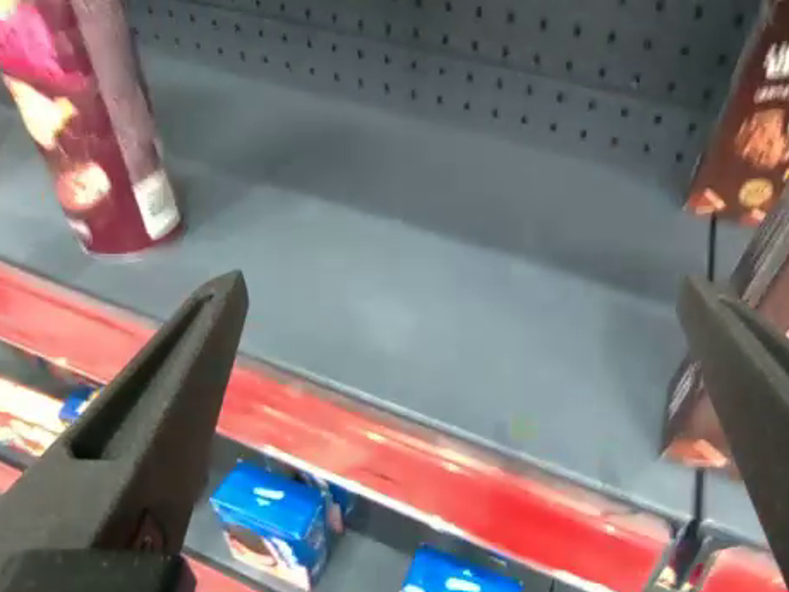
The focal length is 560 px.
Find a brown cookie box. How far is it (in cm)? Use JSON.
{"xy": [60, 45], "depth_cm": 25.2}
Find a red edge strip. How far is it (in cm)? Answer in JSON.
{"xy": [216, 589], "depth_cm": 61.6}
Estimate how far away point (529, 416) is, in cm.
27.6
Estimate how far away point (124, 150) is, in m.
0.30
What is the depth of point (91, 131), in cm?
28.2
